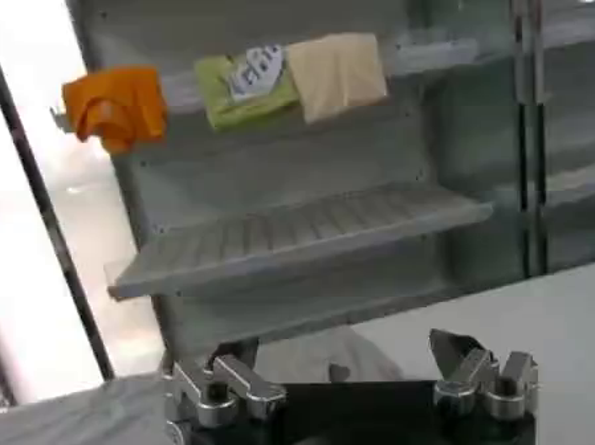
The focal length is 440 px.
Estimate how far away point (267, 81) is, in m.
0.891
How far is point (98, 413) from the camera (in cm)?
40.2
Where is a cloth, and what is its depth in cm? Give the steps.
Location: (114, 102)
Endpoints: (71, 123), (161, 98)
Size in pixels = √((161 - 71)² + (123 - 98)²) = 93 px
Actual size ≈ 18.2 cm
Distance from the camera = focal length × actual size / size in pixels = 440 × 18.2 / 93 = 86.1 cm
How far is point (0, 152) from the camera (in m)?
1.393
